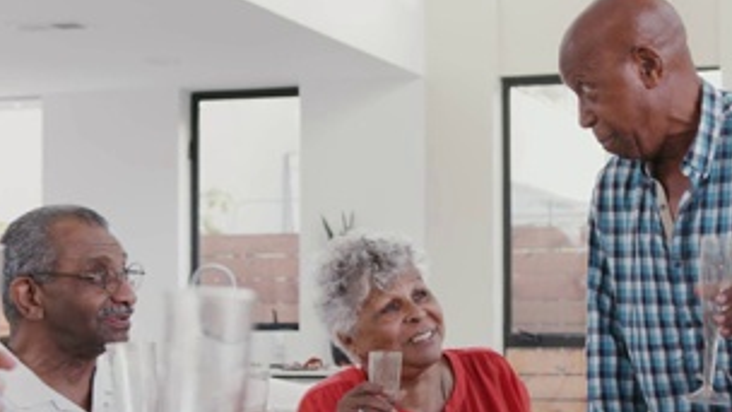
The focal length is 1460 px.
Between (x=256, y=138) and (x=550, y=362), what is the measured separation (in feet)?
7.95

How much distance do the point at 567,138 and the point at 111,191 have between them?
2.98m

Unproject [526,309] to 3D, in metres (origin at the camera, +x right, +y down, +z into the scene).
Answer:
(0.94, 0.61, 8.56)

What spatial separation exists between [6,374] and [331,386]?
2.76 feet

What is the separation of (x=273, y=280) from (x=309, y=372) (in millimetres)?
1532

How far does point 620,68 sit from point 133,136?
683 centimetres

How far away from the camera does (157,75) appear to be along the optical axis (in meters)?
9.15

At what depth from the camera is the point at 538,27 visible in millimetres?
8400

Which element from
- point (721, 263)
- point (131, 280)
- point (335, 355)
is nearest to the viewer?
point (721, 263)

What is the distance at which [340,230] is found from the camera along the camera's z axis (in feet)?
28.7

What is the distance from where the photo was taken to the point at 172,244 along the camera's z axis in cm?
926

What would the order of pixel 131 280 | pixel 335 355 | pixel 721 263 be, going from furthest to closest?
pixel 335 355 > pixel 131 280 > pixel 721 263

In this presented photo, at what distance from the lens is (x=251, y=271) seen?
9.30 m

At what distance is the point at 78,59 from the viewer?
8709 millimetres

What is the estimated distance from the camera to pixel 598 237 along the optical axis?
3120mm

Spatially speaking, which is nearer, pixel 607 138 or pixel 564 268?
pixel 607 138

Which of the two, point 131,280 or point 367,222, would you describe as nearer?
point 131,280

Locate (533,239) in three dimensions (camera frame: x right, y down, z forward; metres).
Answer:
(0.98, 0.20, 8.55)

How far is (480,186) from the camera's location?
8504mm

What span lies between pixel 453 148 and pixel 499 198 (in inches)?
15.8

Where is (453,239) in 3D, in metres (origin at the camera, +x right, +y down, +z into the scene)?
(0.51, 0.20, 8.56)

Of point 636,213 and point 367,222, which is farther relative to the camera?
point 367,222

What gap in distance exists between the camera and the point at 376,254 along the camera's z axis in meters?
3.39
